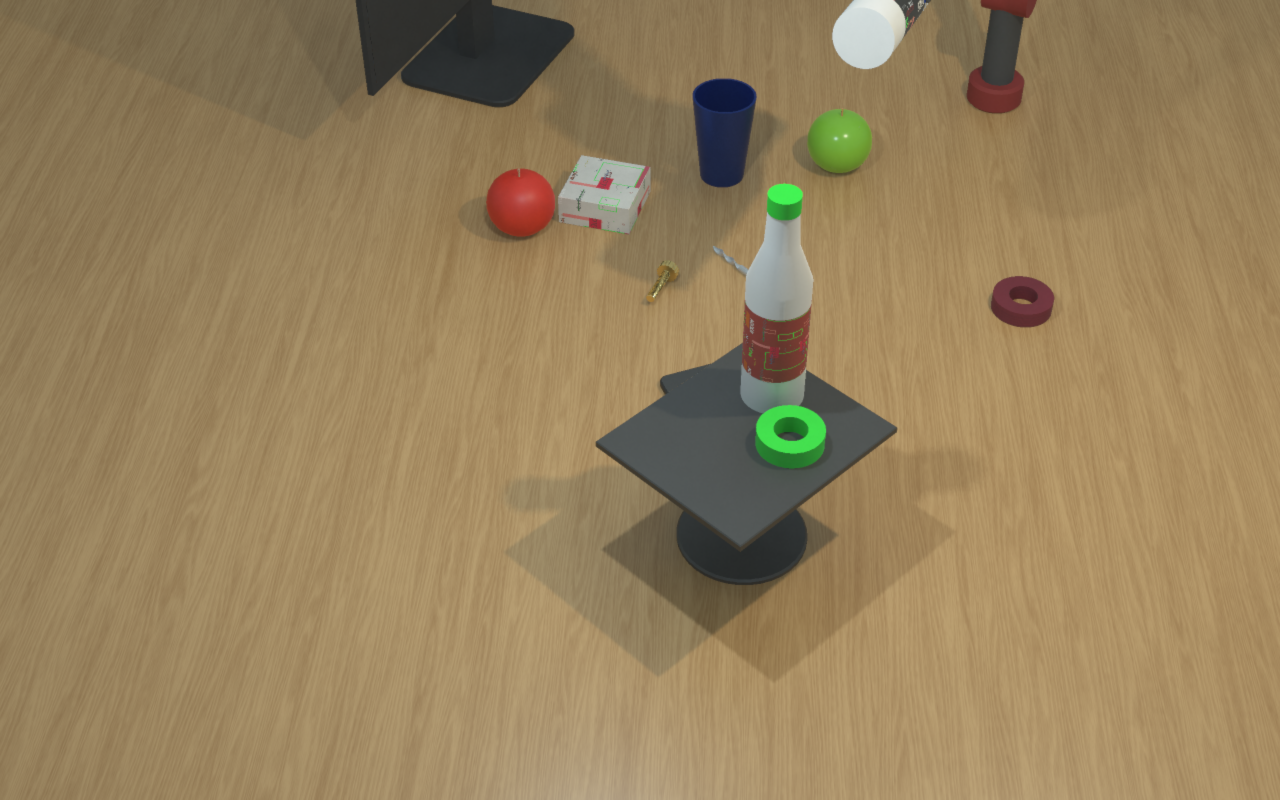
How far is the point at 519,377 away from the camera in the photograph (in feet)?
6.07

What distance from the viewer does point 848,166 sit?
6.862 ft

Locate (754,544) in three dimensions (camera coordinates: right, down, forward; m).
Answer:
(0.111, 0.140, 1.660)

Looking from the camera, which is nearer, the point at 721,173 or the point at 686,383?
the point at 686,383

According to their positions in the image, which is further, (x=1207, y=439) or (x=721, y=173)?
(x=721, y=173)

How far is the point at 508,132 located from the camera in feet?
7.19

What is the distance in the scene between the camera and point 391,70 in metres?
2.08

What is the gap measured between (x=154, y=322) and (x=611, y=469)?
0.56m

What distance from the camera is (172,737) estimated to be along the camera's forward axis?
150.7 centimetres

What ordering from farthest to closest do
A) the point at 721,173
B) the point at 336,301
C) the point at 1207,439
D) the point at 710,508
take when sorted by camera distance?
1. the point at 721,173
2. the point at 336,301
3. the point at 1207,439
4. the point at 710,508

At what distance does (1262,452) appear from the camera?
1761 mm

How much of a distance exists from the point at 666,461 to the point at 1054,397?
0.50 meters

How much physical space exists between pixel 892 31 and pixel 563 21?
0.87m

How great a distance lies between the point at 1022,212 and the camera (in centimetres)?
206.2

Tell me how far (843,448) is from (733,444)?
0.329 feet

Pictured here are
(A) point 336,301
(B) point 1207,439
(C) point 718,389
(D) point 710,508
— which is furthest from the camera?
(A) point 336,301

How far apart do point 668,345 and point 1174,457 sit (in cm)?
54.5

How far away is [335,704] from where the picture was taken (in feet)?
5.03

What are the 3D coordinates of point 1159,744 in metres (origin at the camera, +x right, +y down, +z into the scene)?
(0.453, 0.300, 1.497)

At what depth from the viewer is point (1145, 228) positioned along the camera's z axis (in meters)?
2.04

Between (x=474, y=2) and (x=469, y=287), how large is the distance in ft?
1.60

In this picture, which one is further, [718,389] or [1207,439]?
[1207,439]

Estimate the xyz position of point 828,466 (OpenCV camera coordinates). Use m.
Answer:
(0.170, 0.060, 1.551)
